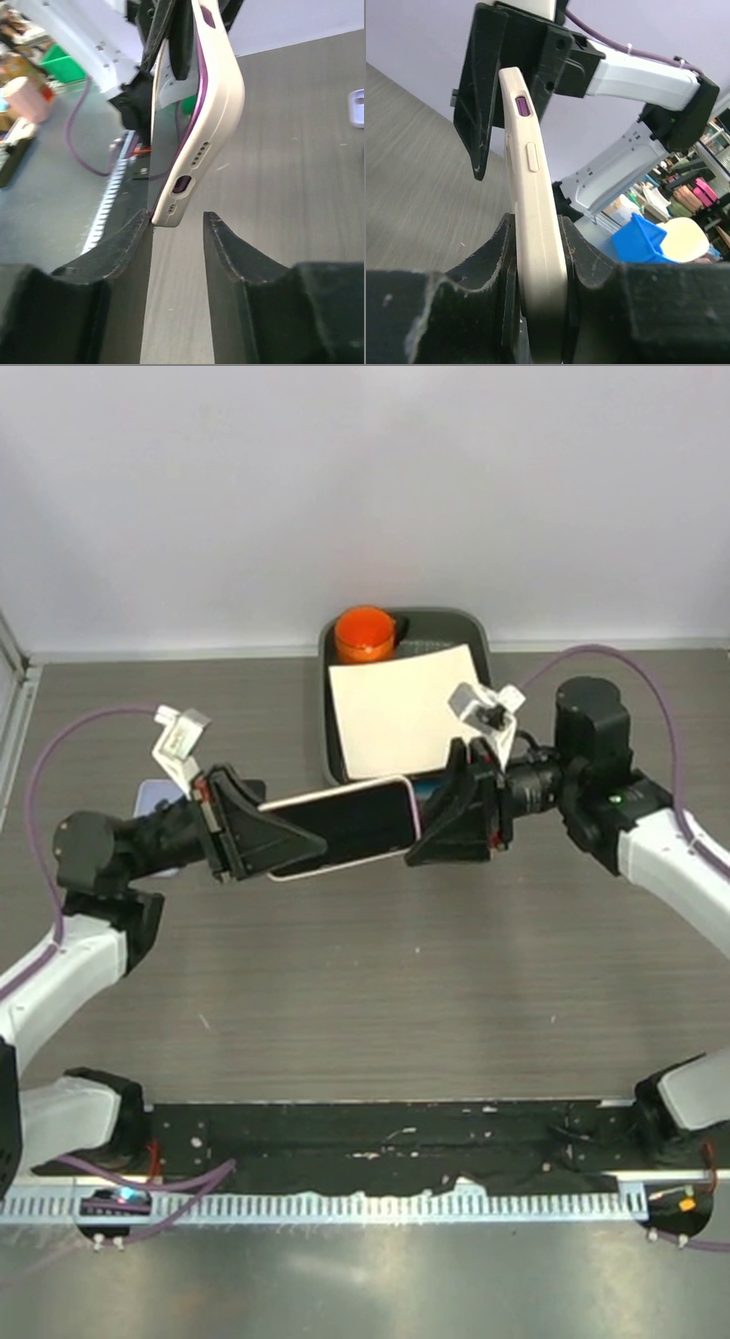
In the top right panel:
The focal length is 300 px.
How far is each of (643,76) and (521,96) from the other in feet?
0.98

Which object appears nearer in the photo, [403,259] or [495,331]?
[495,331]

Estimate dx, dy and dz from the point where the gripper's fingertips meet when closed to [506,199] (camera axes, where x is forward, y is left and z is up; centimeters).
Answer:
(55.1, 9.6, -2.3)

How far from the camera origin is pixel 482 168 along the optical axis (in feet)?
0.72

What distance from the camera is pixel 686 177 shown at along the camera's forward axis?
1490mm

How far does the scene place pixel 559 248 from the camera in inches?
3.33

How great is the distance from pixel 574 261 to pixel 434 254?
42.6cm

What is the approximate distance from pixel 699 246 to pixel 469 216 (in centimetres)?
189.8

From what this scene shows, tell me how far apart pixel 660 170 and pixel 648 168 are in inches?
40.70

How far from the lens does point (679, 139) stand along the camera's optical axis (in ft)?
1.56

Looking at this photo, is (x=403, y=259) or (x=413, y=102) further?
(x=413, y=102)

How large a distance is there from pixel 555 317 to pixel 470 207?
53.9cm

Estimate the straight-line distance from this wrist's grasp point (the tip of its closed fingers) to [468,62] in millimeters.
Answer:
157

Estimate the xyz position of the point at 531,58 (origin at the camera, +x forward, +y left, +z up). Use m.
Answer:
(0.241, 0.013, 0.101)

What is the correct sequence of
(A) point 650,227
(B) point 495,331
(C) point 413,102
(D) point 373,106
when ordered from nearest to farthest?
(B) point 495,331
(D) point 373,106
(C) point 413,102
(A) point 650,227

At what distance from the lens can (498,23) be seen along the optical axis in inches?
8.28

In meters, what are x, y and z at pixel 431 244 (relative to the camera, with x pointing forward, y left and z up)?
(0.469, 0.184, -0.099)

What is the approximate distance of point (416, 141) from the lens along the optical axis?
61.6 centimetres

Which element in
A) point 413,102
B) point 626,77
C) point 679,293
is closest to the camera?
point 679,293

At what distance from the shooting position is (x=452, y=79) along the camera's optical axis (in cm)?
75.2

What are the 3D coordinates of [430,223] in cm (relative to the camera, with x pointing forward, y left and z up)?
(49.6, 19.7, -6.9)

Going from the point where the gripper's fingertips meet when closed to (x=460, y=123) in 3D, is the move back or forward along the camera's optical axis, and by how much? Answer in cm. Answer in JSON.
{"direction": "forward", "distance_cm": 10.7}

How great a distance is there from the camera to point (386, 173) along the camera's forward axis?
501 mm

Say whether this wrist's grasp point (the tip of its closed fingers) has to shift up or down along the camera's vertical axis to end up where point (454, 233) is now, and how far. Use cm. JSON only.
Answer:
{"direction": "down", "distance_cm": 7.1}

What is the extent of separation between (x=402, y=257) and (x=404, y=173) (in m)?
0.17

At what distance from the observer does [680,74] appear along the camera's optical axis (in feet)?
1.35

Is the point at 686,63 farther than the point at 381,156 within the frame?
No
